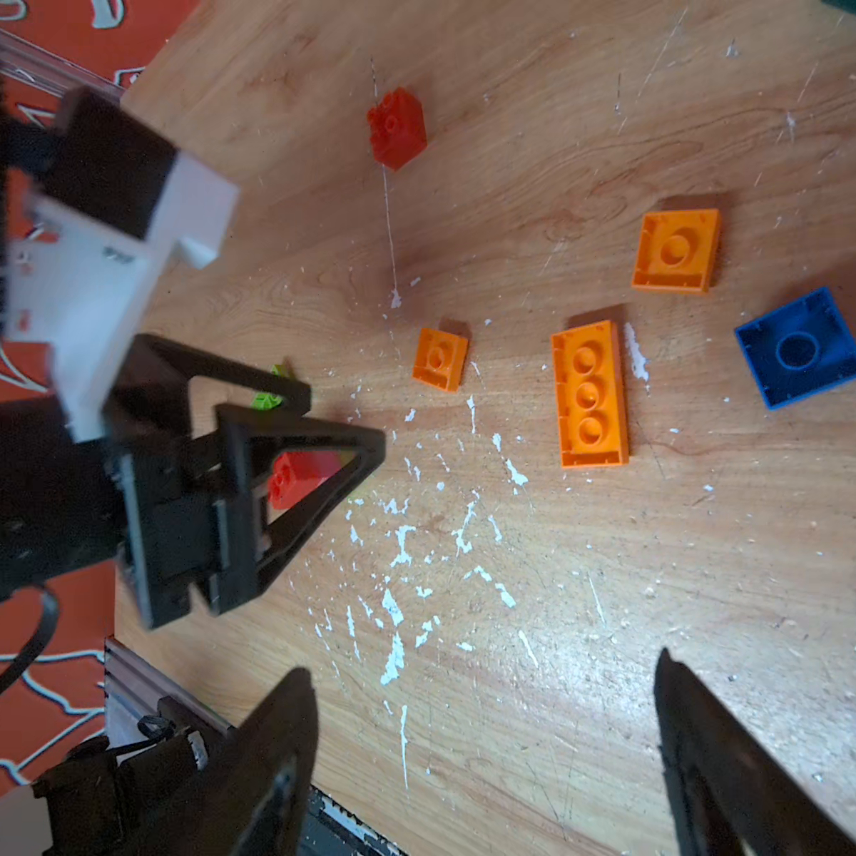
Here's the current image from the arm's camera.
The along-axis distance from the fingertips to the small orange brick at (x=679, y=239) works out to 15.8 cm.
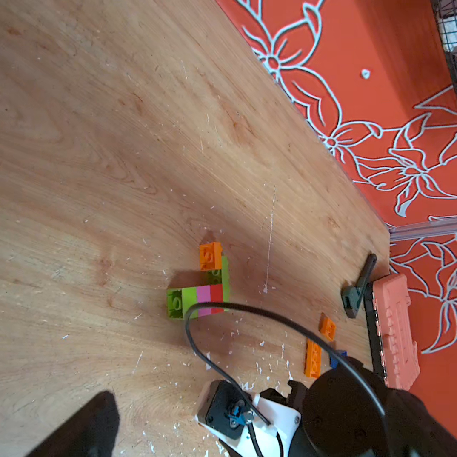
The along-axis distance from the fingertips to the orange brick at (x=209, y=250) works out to 25.7 cm.
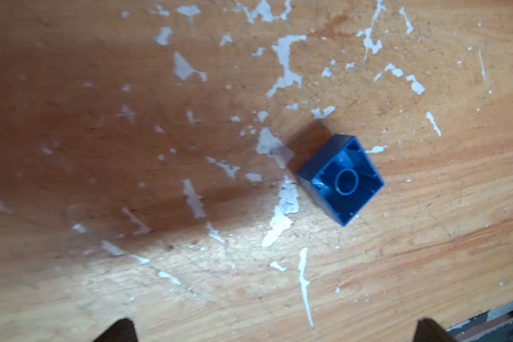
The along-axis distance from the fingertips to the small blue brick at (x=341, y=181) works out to 6.9 cm.
